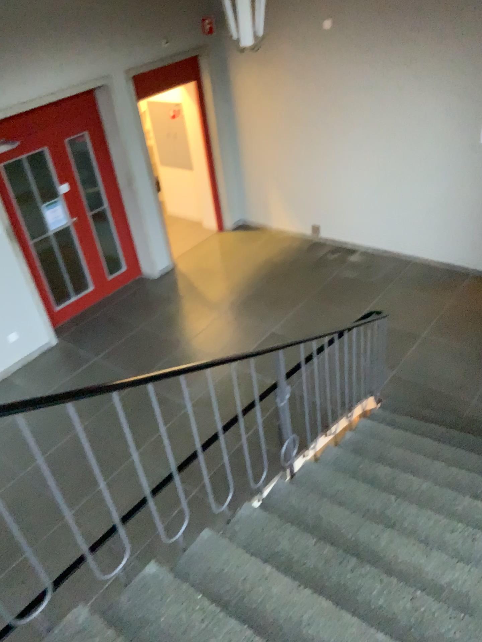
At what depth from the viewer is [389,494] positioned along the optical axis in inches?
119

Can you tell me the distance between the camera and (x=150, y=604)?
6.30 feet

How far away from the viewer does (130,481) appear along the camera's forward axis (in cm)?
418

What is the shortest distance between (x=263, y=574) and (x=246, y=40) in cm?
377

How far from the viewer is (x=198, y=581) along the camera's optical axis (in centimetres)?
217

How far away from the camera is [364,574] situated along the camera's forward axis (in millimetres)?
2273

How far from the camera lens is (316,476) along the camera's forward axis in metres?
3.09

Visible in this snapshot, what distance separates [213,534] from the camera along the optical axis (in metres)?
2.39

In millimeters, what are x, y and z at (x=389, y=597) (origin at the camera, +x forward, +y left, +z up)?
(2164, -600, -1138)

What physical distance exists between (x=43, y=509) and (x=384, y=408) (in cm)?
273

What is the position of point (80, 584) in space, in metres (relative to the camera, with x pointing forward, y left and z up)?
(2.88, 0.85, -1.45)

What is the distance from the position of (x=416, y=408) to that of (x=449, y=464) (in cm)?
98

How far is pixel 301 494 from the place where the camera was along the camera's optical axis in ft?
9.50

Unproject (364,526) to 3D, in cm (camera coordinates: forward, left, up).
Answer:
(266, -61, -105)

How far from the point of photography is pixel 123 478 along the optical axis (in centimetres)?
416

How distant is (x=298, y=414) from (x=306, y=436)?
32 cm
